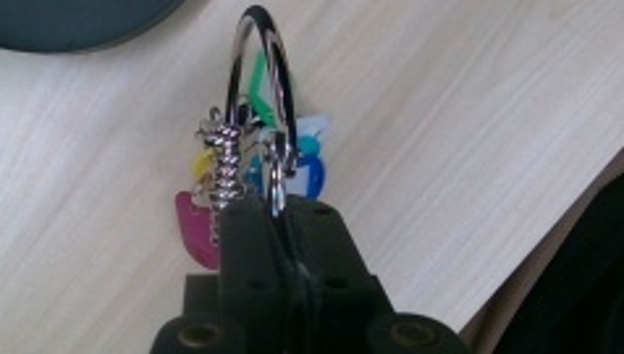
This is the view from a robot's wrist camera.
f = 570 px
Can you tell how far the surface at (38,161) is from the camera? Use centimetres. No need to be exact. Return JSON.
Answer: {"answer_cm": 24}
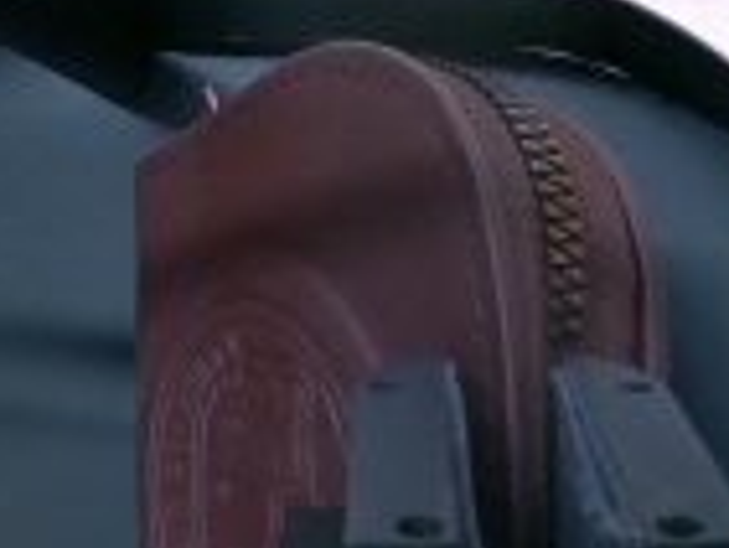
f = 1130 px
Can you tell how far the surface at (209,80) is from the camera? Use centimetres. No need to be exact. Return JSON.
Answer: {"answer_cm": 21}
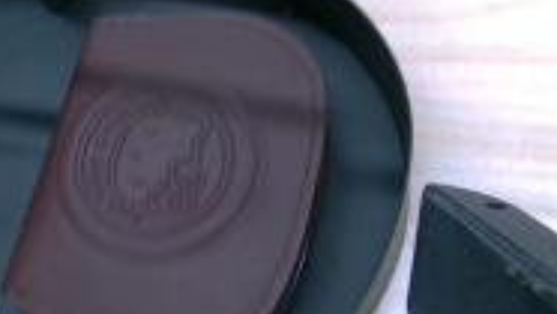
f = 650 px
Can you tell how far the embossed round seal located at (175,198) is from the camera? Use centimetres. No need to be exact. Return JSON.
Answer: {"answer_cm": 18}
